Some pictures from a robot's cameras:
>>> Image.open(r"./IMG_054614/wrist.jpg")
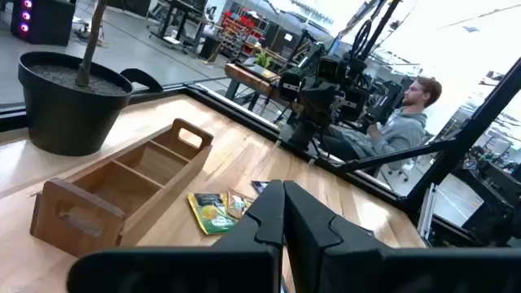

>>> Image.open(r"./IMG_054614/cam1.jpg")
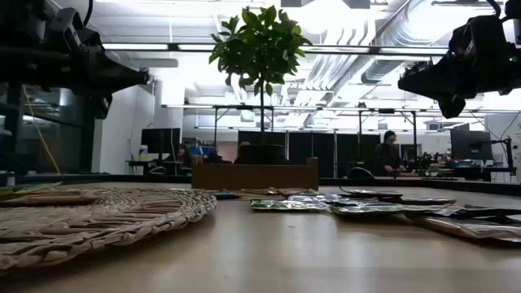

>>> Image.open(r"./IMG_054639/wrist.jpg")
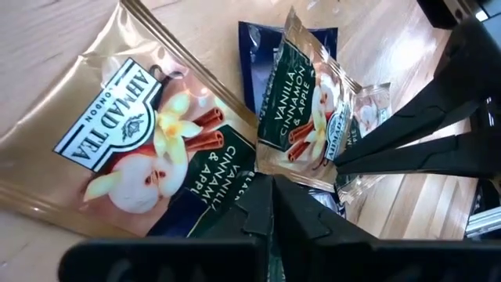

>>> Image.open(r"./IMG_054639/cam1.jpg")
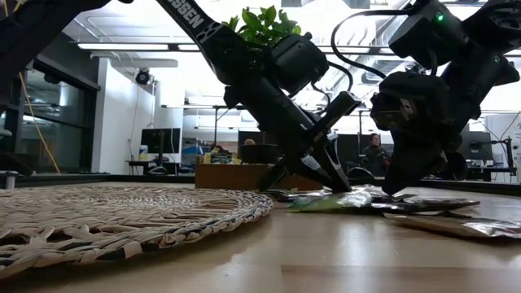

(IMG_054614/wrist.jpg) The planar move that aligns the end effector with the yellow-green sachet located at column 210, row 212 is 77 mm left and 135 mm down.
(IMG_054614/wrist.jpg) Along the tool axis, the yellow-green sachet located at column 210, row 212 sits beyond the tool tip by 191 mm.
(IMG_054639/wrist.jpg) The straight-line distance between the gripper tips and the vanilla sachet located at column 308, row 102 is 40 mm.
